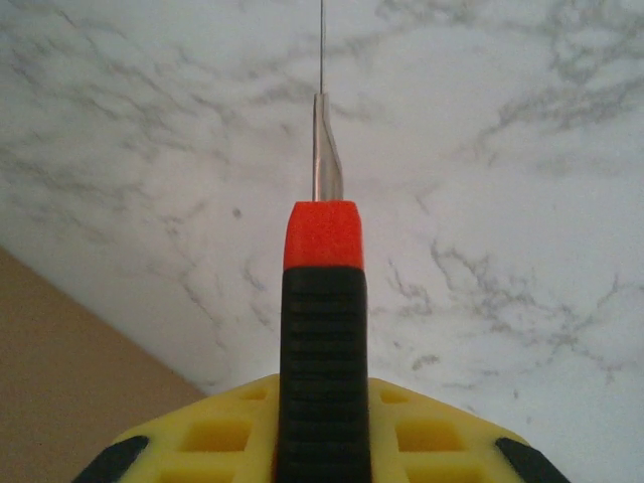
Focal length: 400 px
How far is the spot at (x=169, y=467) away from the knife near (x=322, y=302)? 3.5 centimeters
Depth of the knife near (x=322, y=302) from the viewer? 7.0 centimeters
Tell me how far into the scene the spot at (x=307, y=75) sits, measured from the camera. 21.9 centimeters
Depth to the spot at (x=169, y=467), please. 6.0 centimeters
does the spot at (x=464, y=296) sit further than 50 centimeters away from the lens
(yes/no) no
between the spot at (x=40, y=217) and the spot at (x=616, y=386) which is further from camera the spot at (x=40, y=217)
In this picture, how far from the camera is the spot at (x=410, y=126)? 21.3 centimeters
